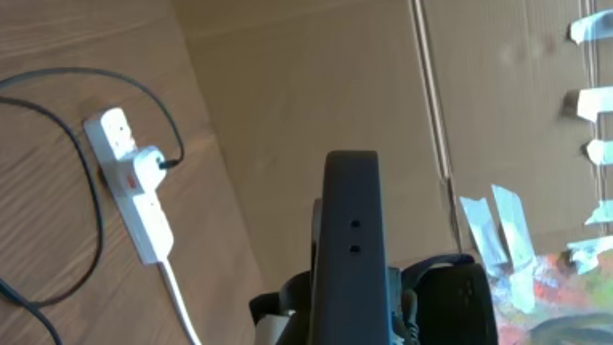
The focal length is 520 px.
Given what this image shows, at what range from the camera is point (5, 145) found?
516 millimetres

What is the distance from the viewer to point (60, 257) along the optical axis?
55.8cm

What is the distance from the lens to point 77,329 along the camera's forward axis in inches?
22.26

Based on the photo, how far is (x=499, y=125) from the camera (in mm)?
983

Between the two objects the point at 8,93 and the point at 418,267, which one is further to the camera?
the point at 8,93

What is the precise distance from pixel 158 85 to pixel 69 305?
1.308ft

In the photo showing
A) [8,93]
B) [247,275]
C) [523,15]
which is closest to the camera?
[8,93]

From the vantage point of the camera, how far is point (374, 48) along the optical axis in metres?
0.956

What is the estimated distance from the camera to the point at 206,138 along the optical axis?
100.4 centimetres

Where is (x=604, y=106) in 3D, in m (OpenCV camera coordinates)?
(0.569, -0.125, 0.942)

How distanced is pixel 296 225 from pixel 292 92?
0.947 feet

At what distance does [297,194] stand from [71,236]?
1.837ft

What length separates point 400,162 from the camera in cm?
103.8

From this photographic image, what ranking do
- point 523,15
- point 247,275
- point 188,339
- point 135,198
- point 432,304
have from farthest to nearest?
point 247,275, point 523,15, point 188,339, point 135,198, point 432,304

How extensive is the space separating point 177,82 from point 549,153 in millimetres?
716

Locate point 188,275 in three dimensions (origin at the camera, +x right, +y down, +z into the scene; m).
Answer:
(-0.179, 0.157, 0.828)

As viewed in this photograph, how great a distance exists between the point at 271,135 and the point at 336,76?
0.579 ft

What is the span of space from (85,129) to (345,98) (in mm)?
501

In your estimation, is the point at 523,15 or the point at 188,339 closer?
the point at 188,339

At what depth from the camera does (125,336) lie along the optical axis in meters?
0.643

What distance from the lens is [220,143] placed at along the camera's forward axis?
41.96 inches

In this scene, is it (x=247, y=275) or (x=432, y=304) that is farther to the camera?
(x=247, y=275)

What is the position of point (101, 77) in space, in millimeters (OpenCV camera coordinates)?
(-263, -123, 695)
